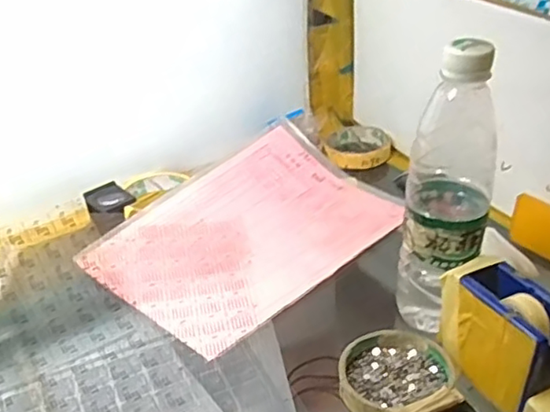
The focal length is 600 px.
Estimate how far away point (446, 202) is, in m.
0.426
